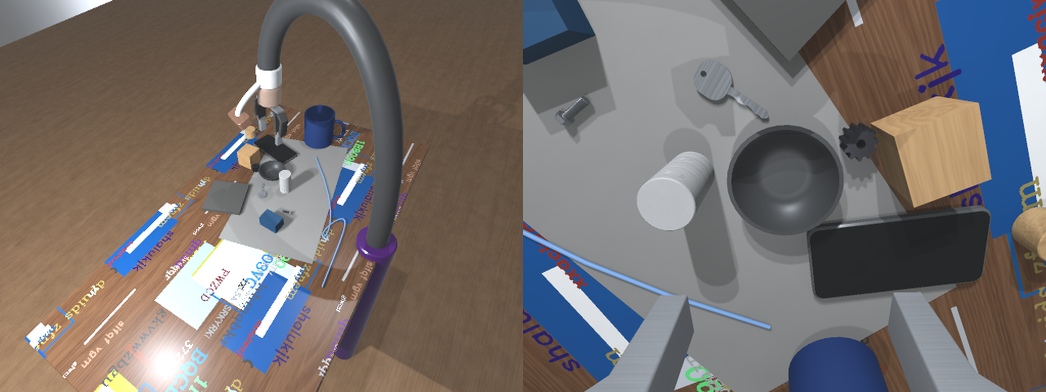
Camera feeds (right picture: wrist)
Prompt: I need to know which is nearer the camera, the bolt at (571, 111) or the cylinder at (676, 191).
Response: the cylinder

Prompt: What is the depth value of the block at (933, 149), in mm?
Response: 180 mm from the camera.

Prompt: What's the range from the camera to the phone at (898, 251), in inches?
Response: It's 9.9 in away.

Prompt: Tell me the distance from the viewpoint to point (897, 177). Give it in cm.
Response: The depth is 20.5 cm.

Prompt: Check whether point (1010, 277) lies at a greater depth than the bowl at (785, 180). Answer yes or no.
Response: Yes.

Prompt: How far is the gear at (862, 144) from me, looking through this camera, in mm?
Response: The gear at (862, 144) sits about 215 mm away.

